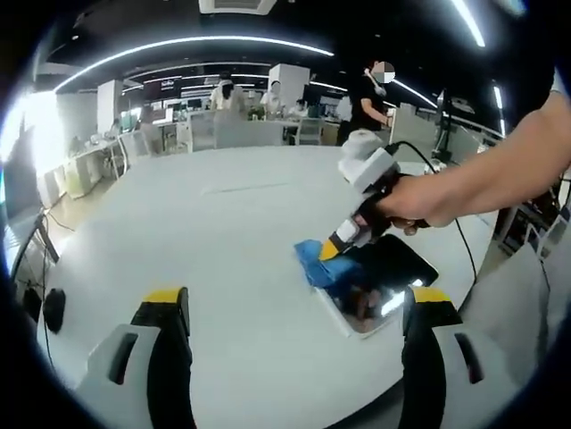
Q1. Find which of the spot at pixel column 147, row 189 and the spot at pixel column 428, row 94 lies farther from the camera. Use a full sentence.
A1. Of the spot at pixel column 147, row 189 and the spot at pixel column 428, row 94, the more remote from the camera is the spot at pixel column 428, row 94.

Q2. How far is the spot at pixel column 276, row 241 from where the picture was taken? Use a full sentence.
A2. The spot at pixel column 276, row 241 is at a depth of 38.4 cm.

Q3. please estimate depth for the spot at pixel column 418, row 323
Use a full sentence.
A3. The depth of the spot at pixel column 418, row 323 is 6.3 cm.

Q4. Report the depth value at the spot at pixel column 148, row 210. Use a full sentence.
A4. The scene depth at the spot at pixel column 148, row 210 is 45.9 cm.

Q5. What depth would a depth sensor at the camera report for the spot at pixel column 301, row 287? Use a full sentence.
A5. Along the camera's viewing axis, the spot at pixel column 301, row 287 is 28.4 cm out.

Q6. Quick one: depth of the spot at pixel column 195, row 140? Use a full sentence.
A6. Seen from the camera, the spot at pixel column 195, row 140 lies at a depth of 159.3 cm.

